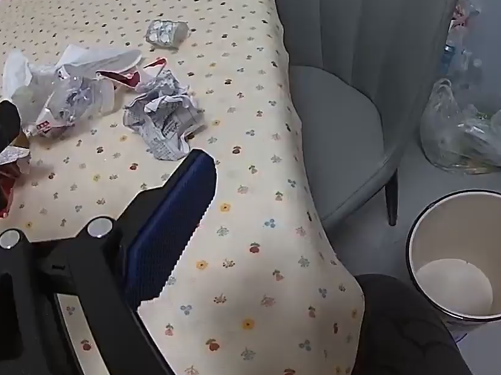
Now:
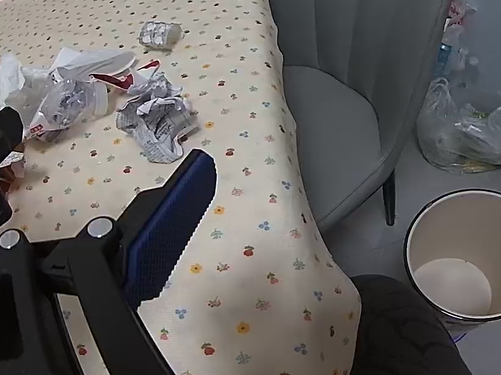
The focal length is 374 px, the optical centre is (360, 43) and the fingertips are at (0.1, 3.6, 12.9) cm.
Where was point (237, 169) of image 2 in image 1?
[243, 166]
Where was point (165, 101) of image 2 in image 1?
[173, 99]
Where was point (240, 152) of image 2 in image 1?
[247, 150]
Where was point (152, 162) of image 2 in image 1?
[158, 159]
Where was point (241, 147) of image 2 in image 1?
[247, 145]
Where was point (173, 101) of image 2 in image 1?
[180, 99]
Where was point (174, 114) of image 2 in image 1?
[181, 112]
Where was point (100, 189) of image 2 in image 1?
[106, 186]
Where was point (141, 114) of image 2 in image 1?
[149, 112]
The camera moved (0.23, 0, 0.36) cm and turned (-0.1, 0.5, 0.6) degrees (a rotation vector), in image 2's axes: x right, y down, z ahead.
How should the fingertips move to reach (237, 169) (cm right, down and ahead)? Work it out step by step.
In image 1: (243, 166)
Lens distortion: too large to triangulate
Depth by eye: about 26.0 cm
Right of the camera: about -9.3 cm
Down from the camera: about 9.5 cm
Offset = (right, down, depth) - fingertips = (-9.3, 9.5, 26.0) - (0.1, 3.6, 12.9) = (-9.4, 5.9, 13.1) cm
Would the fingertips close on that exact spot? no
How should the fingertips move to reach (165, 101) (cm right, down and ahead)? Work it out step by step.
In image 1: (173, 99)
Lens distortion: too large to triangulate
Depth by eye: about 24.3 cm
Right of the camera: about -14.2 cm
Down from the camera: about 4.2 cm
Offset = (right, down, depth) - fingertips = (-14.2, 4.2, 24.3) - (0.1, 3.6, 12.9) = (-14.3, 0.6, 11.4) cm
Would the fingertips close on that exact spot? no
